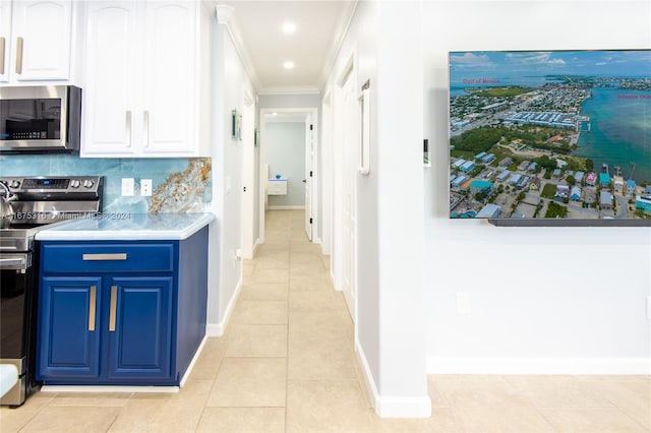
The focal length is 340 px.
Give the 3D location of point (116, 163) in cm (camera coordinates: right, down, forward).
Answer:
(-153, -39, 251)

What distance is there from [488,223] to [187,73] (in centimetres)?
216

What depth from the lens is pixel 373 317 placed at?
74.4 inches

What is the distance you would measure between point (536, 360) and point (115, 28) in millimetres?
3427

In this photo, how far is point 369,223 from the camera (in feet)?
6.61

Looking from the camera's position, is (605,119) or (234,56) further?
(234,56)

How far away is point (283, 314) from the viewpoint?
304 cm

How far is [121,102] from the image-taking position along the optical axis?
88.7 inches

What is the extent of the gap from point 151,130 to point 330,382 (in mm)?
1969

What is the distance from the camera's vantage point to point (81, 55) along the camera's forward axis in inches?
87.7

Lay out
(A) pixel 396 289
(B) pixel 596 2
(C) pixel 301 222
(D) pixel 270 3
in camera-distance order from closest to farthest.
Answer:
1. (A) pixel 396 289
2. (B) pixel 596 2
3. (D) pixel 270 3
4. (C) pixel 301 222

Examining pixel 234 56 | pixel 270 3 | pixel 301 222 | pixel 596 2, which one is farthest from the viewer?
pixel 301 222

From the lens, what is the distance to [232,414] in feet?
5.77

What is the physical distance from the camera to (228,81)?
2.84m

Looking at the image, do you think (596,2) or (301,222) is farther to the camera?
(301,222)

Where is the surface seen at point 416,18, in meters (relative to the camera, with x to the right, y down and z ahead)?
(0.45, -0.98, 1.69)

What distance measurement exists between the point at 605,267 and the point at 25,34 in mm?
3911

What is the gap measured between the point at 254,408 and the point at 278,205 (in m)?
8.51

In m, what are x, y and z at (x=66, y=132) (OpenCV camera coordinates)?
(-1.66, -0.54, 2.20)

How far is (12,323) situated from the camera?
69.9 inches

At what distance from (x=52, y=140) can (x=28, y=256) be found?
0.82 m

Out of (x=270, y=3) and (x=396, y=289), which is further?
(x=270, y=3)

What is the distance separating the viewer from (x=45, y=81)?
85.5 inches
